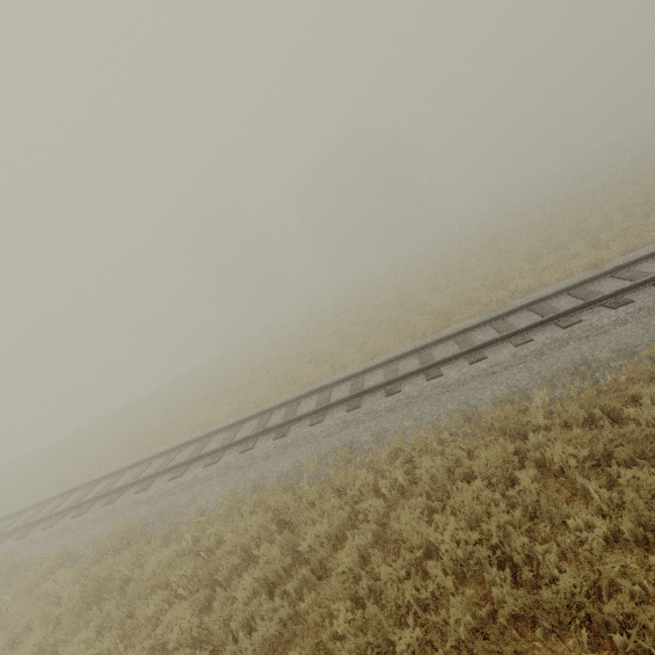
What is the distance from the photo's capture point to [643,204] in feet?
53.7

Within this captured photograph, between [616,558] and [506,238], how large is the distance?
21556mm

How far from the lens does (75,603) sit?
7.82m

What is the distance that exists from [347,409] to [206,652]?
5.44 m

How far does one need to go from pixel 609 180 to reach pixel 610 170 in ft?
24.4

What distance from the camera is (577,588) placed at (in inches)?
140

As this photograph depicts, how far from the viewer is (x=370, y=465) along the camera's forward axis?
7593mm

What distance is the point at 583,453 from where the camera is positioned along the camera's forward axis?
201 inches

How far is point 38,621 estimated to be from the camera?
7.14m

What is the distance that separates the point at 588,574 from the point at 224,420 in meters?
12.9

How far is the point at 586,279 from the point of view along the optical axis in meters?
9.70

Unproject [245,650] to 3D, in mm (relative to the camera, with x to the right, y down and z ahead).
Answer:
(-1113, 4394, 4912)

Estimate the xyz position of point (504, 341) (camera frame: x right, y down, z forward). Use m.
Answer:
(4.29, 0.34, 8.83)

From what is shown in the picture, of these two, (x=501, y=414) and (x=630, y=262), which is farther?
(x=630, y=262)

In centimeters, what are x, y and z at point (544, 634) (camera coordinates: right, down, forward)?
(224, 317, 365)

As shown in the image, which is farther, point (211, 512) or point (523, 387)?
point (211, 512)

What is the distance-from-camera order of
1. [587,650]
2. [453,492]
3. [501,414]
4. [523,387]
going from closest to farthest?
[587,650], [453,492], [501,414], [523,387]

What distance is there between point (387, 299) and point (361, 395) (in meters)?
13.4

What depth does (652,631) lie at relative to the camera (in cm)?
313

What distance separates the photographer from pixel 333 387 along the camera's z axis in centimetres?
1134

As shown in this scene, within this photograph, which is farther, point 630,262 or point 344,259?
point 344,259

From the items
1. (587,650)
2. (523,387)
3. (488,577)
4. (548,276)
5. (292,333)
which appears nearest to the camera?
(587,650)
